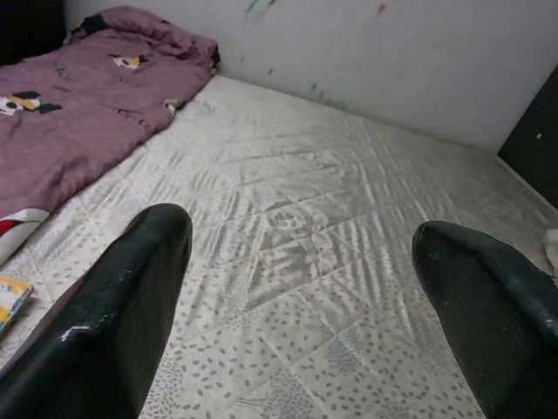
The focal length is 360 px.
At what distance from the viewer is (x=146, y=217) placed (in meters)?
0.089

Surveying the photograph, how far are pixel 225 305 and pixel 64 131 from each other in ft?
1.711

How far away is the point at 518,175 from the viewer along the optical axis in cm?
138.6

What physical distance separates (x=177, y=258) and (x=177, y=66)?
50.50 inches

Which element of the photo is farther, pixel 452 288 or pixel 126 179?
pixel 126 179

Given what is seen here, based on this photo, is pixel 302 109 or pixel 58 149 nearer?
pixel 58 149

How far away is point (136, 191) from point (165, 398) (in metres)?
0.400

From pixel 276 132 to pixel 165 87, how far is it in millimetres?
359

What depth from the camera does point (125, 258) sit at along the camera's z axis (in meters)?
0.069

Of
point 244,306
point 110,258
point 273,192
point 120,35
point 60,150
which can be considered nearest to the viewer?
point 110,258

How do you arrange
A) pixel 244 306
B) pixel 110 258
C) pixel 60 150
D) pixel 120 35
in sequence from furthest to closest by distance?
pixel 120 35 > pixel 60 150 > pixel 244 306 > pixel 110 258

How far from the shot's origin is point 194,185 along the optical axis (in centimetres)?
73.9

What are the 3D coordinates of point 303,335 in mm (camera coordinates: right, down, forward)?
(31, 180, 507)

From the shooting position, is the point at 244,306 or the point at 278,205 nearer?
the point at 244,306

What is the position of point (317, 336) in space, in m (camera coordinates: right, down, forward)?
(0.052, 0.183, 0.512)

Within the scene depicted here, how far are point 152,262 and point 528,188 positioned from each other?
1554 mm

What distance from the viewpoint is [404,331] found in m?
0.565

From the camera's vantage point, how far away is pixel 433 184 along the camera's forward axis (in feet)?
3.596

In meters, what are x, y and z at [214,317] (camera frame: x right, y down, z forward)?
(-0.094, 0.149, 0.492)

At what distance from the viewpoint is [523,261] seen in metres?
0.071

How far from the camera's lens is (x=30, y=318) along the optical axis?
42.5 cm

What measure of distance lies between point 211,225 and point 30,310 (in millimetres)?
297

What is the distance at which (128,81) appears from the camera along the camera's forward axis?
1.026 meters
